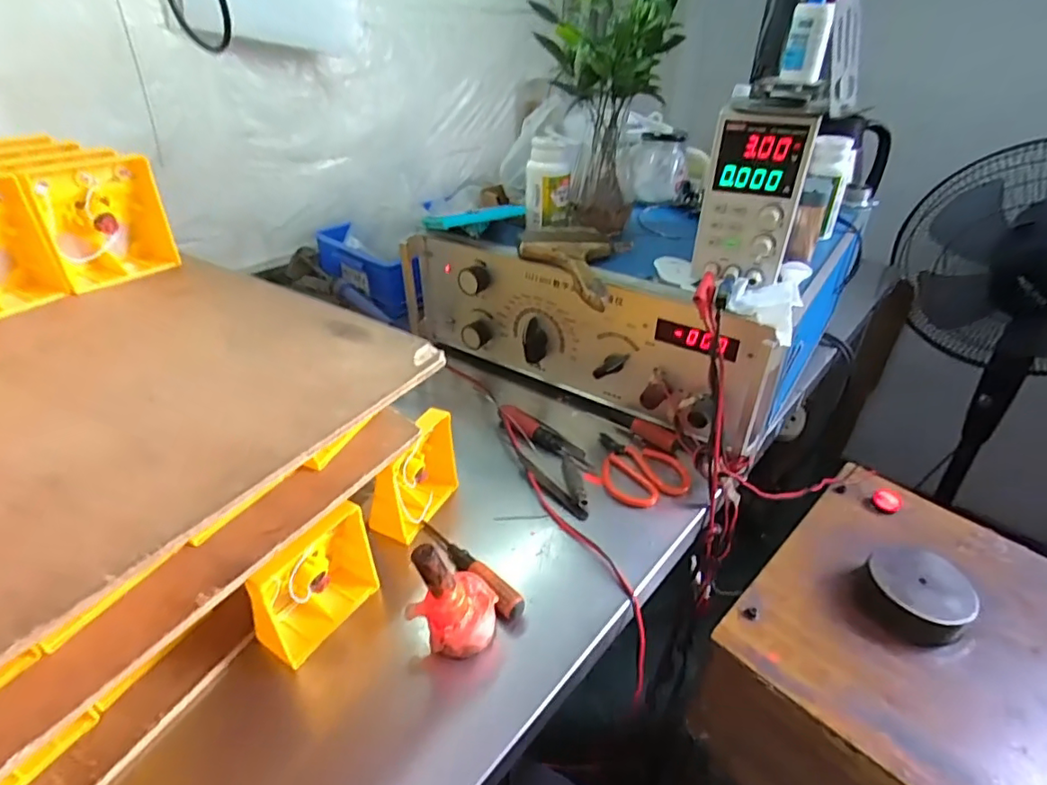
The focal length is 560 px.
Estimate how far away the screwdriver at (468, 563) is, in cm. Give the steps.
Opposite edges: (423, 521), (520, 617)
Real span across the line of sight ~ 10.9 cm
Apparent span = sqrt((520 - 423)**2 + (617 - 521)**2) = 136 px
Depth = focal length * real span / apparent span = 560 * 10.9 / 136 = 44.9 cm
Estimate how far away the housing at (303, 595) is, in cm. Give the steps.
Opposite edges: (256, 637), (366, 528)
Real span across the line of sight ~ 11.1 cm
Apparent span = sqrt((366 - 256)**2 + (637 - 528)**2) = 155 px
Depth = focal length * real span / apparent span = 560 * 11.1 / 155 = 40.1 cm
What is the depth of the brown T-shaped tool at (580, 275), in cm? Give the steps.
Opposite edges: (517, 250), (614, 250)
Real span across the line of sight ~ 10.2 cm
Apparent span = 614 - 517 = 97 px
Depth = focal length * real span / apparent span = 560 * 10.2 / 97 = 58.9 cm
